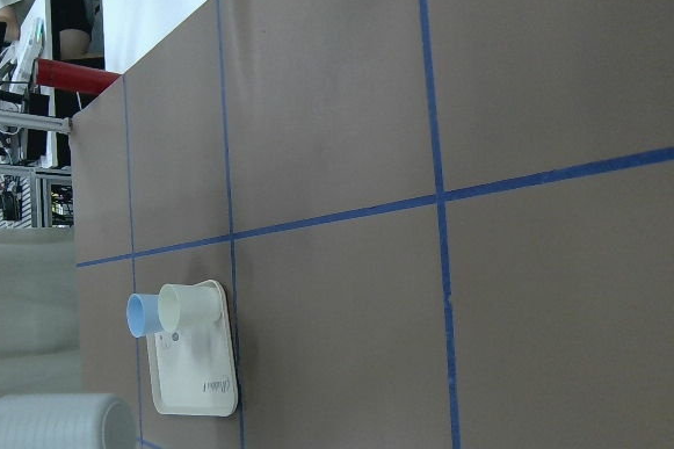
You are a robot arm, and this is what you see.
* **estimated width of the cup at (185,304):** 63 mm
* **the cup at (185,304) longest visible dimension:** 102 mm
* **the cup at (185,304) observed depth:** 818 mm
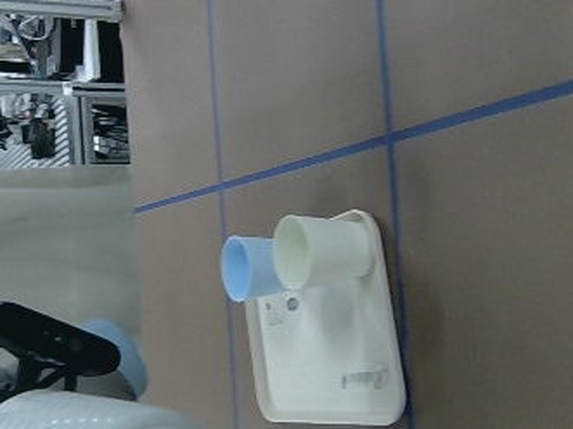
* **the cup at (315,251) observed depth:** 775 mm
